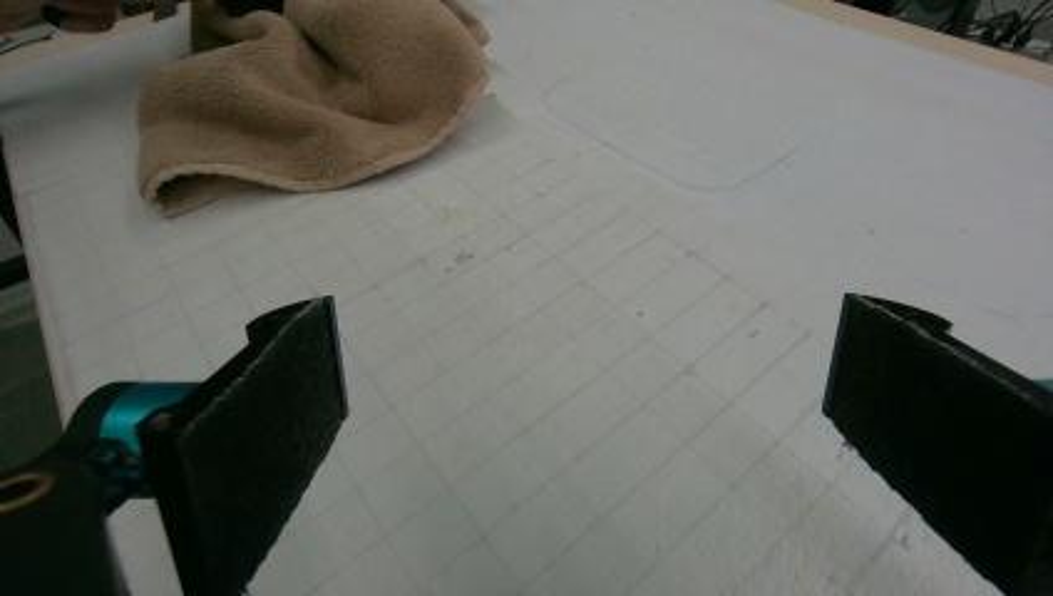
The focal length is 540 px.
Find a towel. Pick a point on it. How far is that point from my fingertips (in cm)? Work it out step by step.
Where the fingertips would meet: at (568, 328), depth ~ 11.2 cm
Towel: at (309, 85), depth ~ 30.0 cm
Ahead = object depth - fingertip depth = 30.0 - 11.2 = 18.8 cm
Right of the fingertips ~ -13.0 cm
Down from the fingertips ~ -12.5 cm
Distance = sqrt(ahead**2 + right**2 + down**2) = sqrt(18.8**2 + (-13.0)**2 + (-12.5)**2) = 26.1 cm
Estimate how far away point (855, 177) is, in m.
0.269
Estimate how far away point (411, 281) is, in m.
0.239
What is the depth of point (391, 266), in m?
0.246
